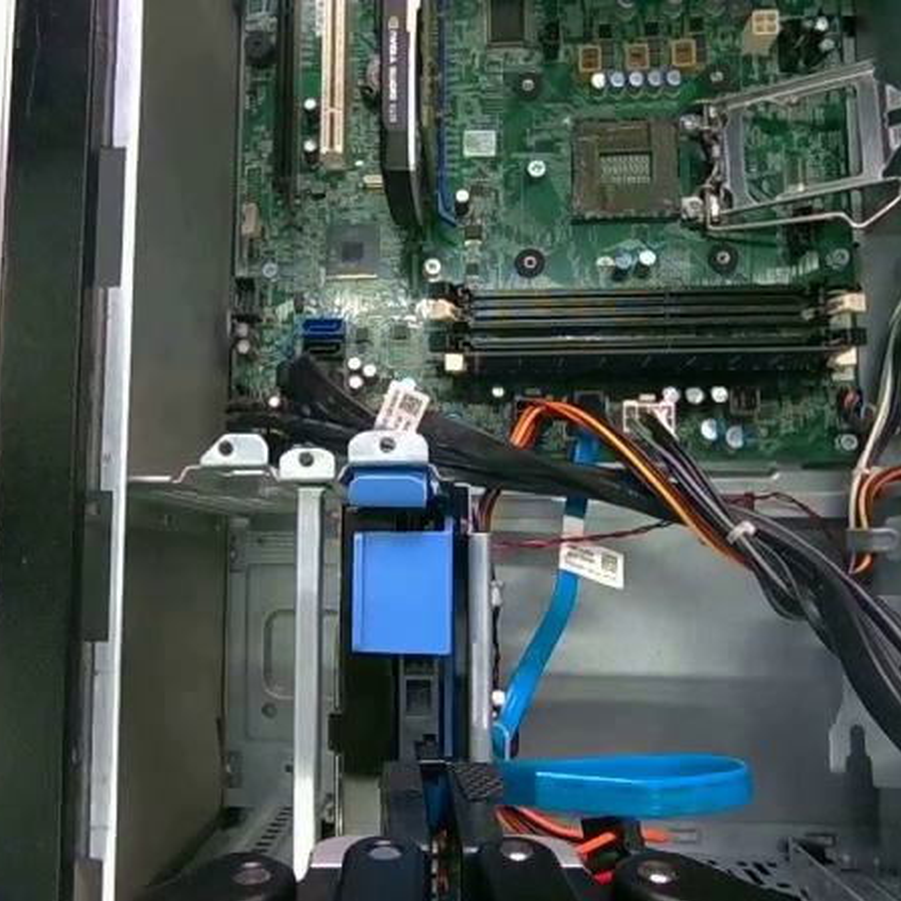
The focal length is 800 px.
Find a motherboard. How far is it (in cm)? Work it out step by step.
Location: (481, 222)
Endpoints: (238, 234), (855, 234)
Span in pixels = 855 − 238 = 617 px
True span ≈ 24.7 cm
Depth = focal length × true span ÷ span in pixels = 800 × 24.7 ÷ 617 = 32.0 cm
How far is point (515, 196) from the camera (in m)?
0.326
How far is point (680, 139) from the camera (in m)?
0.320
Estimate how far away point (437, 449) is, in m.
0.253
